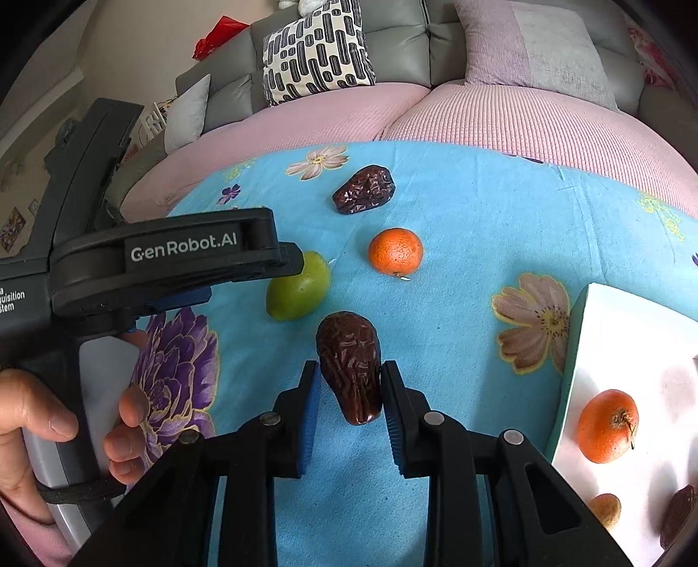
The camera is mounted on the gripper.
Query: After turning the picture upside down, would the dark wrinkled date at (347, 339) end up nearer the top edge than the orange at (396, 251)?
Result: yes
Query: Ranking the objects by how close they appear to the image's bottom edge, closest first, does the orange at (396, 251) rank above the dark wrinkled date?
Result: no
